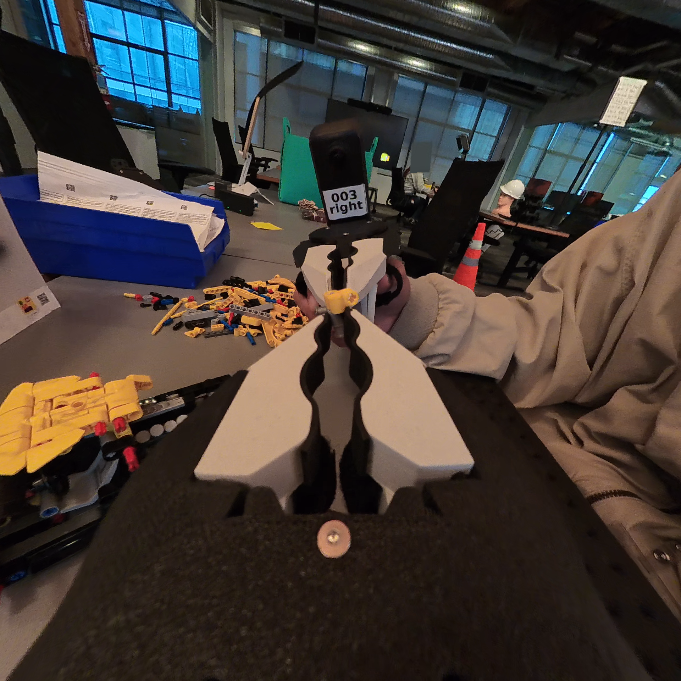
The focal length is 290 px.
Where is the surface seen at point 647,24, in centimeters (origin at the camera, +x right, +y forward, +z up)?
(352.5, 327.7, 362.2)

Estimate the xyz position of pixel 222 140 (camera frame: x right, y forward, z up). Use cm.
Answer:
(-108.4, 263.5, 184.6)

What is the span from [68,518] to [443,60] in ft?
21.689

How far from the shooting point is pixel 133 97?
4967 millimetres

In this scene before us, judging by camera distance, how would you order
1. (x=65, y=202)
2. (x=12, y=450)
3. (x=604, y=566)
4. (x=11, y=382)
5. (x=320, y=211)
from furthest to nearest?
(x=320, y=211) > (x=65, y=202) > (x=11, y=382) > (x=604, y=566) > (x=12, y=450)

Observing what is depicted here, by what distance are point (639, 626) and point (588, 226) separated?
4465 mm

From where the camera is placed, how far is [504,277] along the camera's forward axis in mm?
3237

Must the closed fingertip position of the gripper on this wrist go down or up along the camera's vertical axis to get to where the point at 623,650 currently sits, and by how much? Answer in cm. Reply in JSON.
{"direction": "down", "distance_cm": 6.0}

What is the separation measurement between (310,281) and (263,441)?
136 millimetres

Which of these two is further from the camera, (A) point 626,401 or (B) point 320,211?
(B) point 320,211

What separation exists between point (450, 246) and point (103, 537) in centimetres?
121.7

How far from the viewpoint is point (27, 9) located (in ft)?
12.021

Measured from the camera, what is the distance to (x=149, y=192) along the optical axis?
0.518m

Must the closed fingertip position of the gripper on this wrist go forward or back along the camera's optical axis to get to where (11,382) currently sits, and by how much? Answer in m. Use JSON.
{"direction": "forward", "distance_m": 0.097}

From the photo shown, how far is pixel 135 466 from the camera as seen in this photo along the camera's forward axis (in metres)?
0.168

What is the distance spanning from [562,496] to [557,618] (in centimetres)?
25.5

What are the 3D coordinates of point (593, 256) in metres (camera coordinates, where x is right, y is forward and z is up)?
(0.313, 0.354, 0.103)

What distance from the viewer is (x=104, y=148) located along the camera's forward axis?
1144 mm

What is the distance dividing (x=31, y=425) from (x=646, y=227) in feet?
1.782

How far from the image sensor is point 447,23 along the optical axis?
377.6 centimetres

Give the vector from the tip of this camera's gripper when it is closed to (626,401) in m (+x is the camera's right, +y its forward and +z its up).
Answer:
(0.329, 0.176, -0.084)

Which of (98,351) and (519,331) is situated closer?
(98,351)

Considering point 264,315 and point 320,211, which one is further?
point 320,211

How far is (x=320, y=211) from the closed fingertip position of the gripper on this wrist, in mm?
1160

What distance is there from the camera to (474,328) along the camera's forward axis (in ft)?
1.205

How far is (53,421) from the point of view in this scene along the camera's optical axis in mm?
156

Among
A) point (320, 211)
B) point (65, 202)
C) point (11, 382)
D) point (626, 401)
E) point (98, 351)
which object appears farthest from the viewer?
point (320, 211)
